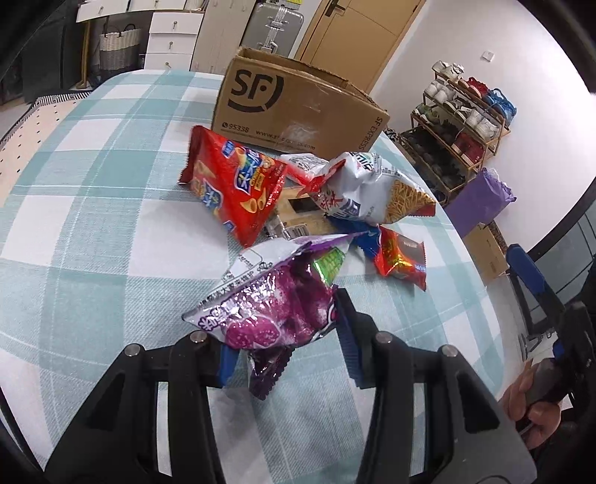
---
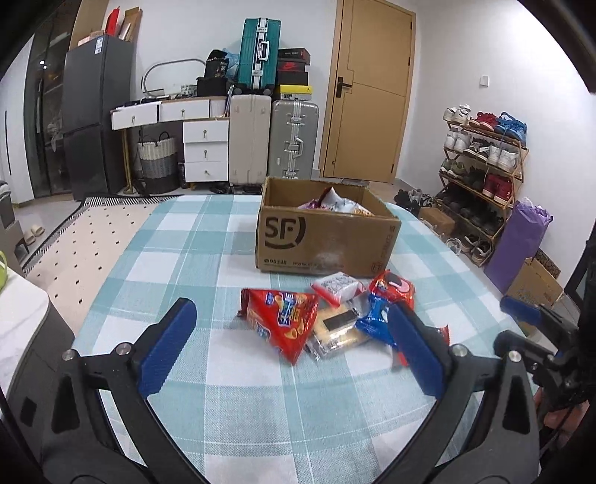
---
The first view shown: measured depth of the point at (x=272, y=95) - 205 mm
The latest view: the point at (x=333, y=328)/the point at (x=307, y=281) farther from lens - The point at (x=307, y=281)
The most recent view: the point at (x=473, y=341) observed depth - 247 mm
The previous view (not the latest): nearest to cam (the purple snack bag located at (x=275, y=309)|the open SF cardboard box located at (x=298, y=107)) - The purple snack bag
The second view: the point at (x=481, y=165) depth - 1265 mm
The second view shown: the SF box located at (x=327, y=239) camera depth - 342 mm
